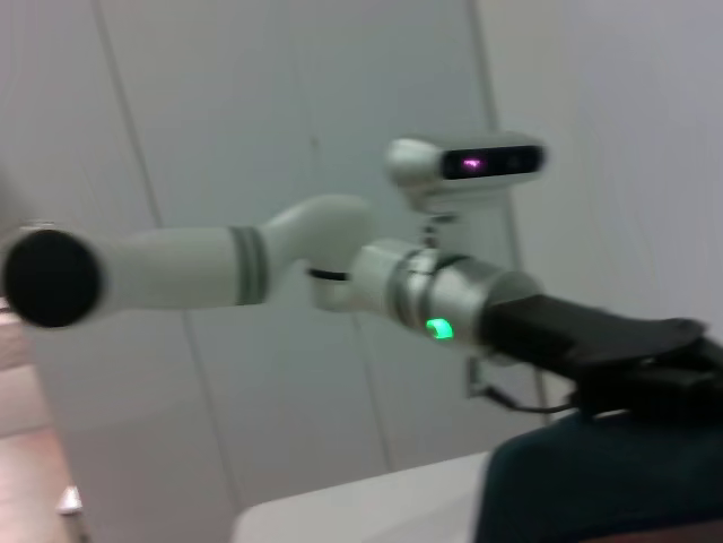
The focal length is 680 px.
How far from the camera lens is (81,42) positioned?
1.077m

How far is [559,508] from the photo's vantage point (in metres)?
0.300

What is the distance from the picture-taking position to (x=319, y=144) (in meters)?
1.134

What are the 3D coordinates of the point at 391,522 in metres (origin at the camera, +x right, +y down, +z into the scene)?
(0.022, 0.245, 0.678)

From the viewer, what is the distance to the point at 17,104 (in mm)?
1093

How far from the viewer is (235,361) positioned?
1.345 metres

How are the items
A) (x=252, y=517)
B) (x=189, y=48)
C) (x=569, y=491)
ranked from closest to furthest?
(x=569, y=491), (x=252, y=517), (x=189, y=48)

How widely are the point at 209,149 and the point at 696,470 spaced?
3.225 feet

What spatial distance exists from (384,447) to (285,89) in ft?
2.396

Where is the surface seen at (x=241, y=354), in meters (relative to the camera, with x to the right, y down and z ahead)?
(-0.251, 0.159, 1.341)

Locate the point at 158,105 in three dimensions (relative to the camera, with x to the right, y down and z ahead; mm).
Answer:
(-339, -270, 1110)

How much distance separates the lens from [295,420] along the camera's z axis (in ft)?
4.541

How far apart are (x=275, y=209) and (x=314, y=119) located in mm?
166

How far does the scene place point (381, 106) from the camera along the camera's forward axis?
1.120m

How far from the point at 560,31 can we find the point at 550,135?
145 millimetres

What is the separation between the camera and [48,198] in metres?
1.141

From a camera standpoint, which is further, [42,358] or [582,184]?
[42,358]

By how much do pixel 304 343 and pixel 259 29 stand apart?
0.578m

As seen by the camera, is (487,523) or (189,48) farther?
(189,48)

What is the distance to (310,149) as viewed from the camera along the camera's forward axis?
113.7 cm

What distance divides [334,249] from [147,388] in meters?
0.941

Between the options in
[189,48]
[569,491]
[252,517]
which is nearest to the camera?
[569,491]
